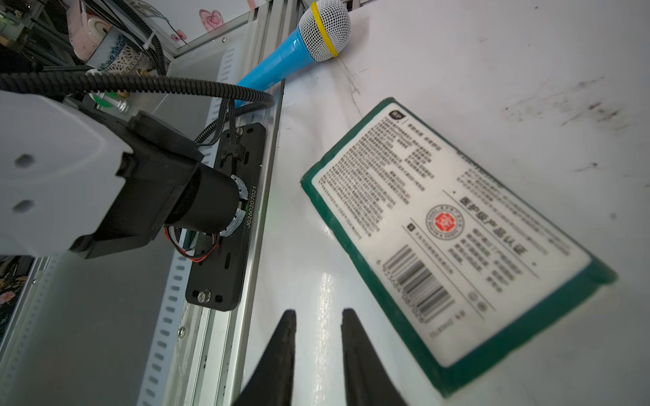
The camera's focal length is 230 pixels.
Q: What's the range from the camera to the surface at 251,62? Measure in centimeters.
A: 33.2cm
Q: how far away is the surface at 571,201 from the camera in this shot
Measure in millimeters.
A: 140mm
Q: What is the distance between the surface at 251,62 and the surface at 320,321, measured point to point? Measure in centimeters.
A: 32.8cm
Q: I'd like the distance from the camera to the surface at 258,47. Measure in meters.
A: 0.336m
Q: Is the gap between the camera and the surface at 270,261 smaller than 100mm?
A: nope
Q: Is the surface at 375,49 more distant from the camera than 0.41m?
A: nope
